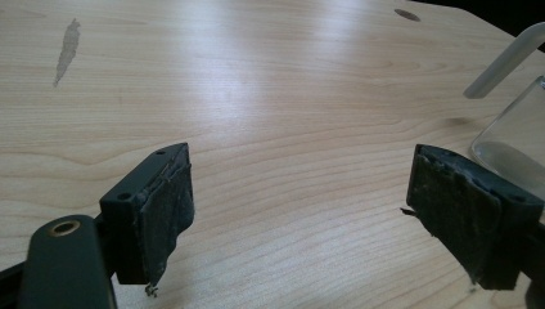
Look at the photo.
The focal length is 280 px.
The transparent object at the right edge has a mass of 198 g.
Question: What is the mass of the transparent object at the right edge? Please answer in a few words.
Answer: 198 g.

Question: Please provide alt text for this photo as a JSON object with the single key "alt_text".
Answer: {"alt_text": "Two open black gripper jaws above a light wood-grain surface, with a clear, transparent object partly visible at the right edge."}

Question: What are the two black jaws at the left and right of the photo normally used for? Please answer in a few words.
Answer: Gripping and holding objects.

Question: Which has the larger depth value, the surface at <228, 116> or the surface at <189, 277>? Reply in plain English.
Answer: The surface at <228, 116>, it's more distant.

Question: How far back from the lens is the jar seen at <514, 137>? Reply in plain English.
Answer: The depth is 18.6 cm.

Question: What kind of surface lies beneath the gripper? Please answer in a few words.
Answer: A light wood-grain tabletop.

